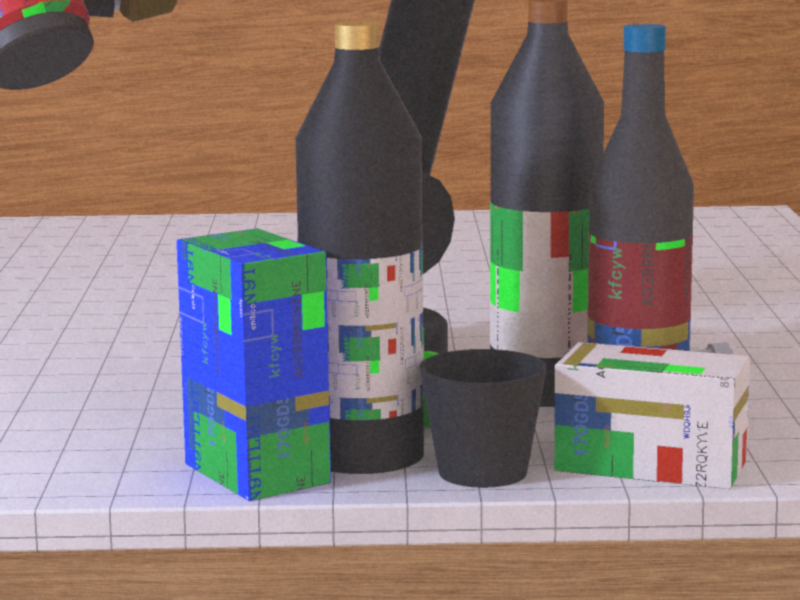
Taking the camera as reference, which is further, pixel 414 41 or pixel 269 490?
pixel 414 41

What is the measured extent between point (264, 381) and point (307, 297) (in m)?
0.063

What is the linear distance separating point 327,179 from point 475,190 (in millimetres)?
3142

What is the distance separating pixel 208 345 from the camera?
133.3 centimetres

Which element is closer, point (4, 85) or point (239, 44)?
point (4, 85)

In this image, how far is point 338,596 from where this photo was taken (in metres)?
3.506

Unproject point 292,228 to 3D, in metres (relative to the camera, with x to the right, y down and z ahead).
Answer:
(-0.121, -0.080, 2.179)

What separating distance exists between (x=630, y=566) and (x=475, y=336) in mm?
1996

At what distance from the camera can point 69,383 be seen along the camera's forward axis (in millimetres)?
1594

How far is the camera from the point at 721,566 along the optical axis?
3624 mm

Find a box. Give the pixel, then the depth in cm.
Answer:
[652, 414], 133.4 cm

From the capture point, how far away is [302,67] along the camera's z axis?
13.745ft

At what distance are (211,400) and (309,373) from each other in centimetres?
7.4

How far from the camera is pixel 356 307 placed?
133.8cm

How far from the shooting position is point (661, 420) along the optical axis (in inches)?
52.49

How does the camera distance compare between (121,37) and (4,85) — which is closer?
(4,85)

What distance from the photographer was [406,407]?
137.0cm

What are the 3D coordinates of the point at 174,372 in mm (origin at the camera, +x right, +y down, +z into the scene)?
(-188, 61, 1622)
